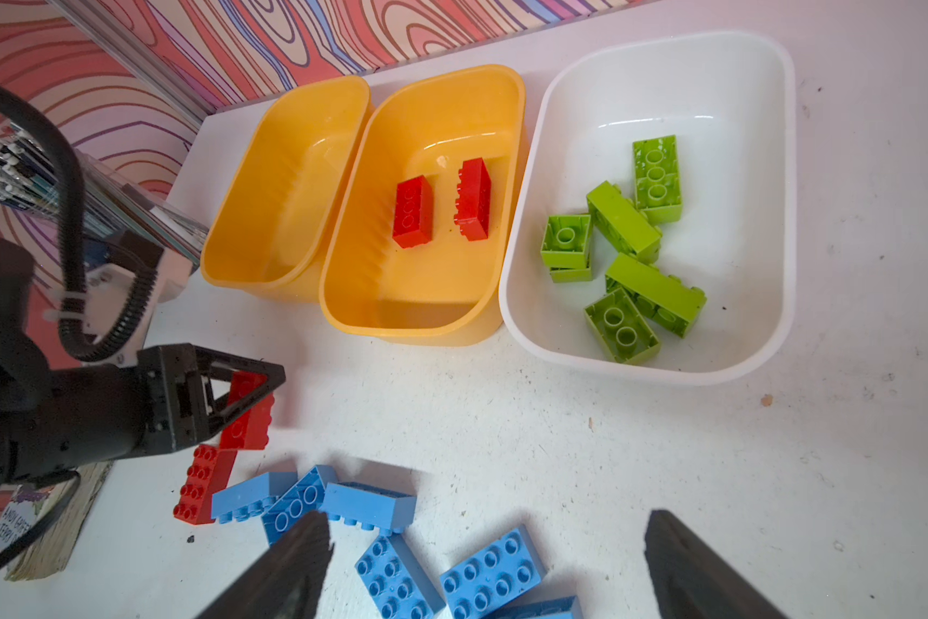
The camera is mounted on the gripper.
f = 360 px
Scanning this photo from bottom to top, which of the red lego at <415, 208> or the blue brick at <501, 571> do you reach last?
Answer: the red lego
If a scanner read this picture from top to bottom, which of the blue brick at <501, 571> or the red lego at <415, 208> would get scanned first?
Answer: the red lego
